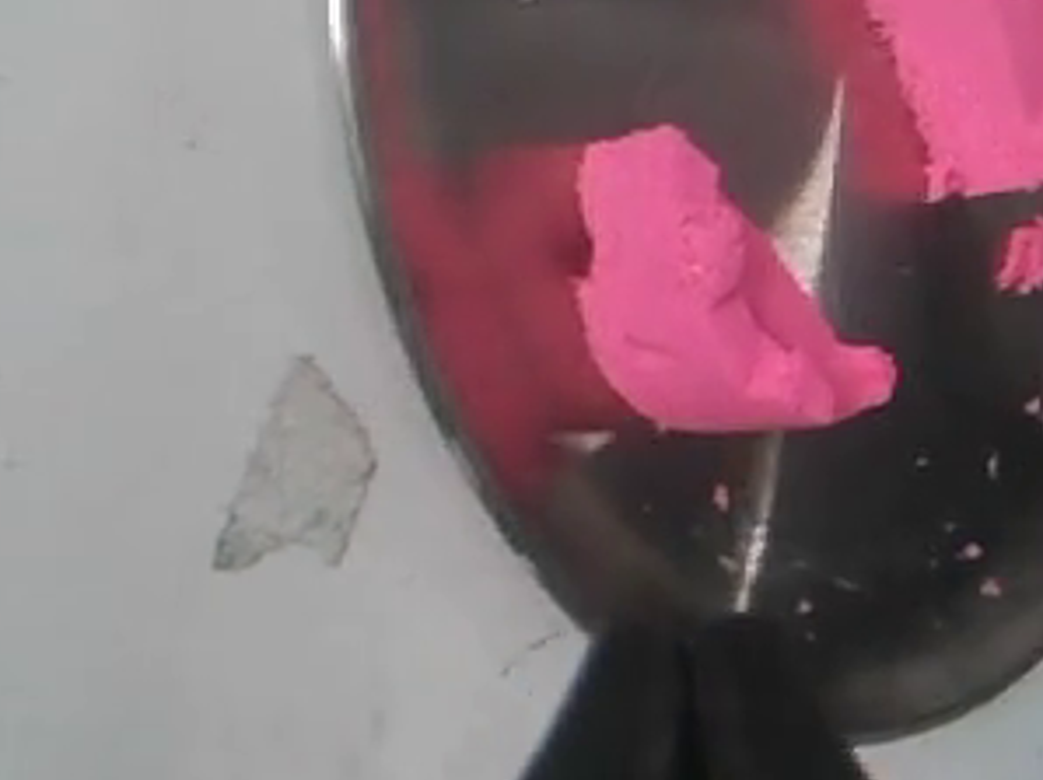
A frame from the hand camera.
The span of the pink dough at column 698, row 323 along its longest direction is 0.05 meters.
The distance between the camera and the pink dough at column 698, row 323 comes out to 0.27 meters.
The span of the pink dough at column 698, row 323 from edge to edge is 0.03 meters.
